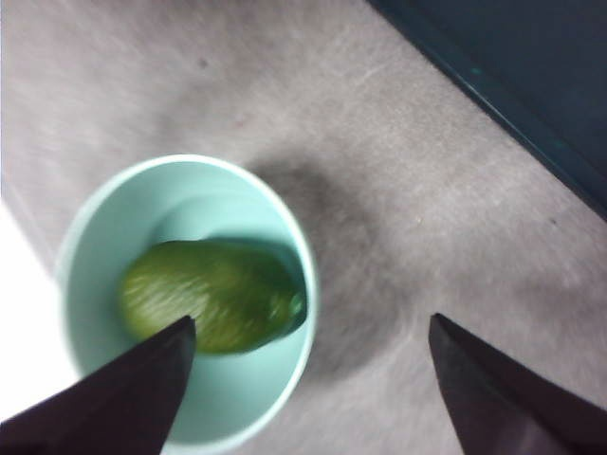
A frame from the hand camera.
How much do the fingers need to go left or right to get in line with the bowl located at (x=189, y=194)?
left: 6.1 cm
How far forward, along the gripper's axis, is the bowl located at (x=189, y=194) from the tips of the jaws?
9.9 cm
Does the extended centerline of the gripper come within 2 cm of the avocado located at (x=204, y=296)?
no
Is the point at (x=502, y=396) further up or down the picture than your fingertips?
down
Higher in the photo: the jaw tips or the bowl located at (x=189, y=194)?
the bowl located at (x=189, y=194)
